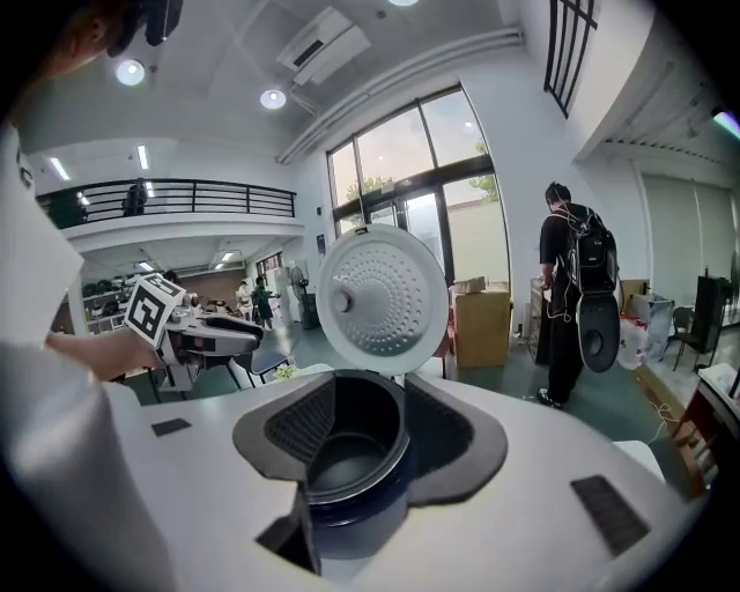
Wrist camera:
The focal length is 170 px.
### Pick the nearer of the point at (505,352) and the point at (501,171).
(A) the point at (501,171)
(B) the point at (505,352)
B

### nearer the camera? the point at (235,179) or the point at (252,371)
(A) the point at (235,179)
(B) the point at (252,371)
B

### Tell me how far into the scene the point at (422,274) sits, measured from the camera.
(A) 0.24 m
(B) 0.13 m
A

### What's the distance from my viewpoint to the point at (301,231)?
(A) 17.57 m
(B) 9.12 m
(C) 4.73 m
C

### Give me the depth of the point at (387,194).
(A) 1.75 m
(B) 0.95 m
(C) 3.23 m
C

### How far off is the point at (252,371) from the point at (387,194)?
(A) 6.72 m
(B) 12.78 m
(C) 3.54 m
C

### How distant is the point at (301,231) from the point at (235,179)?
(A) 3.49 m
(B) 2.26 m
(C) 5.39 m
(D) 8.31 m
B

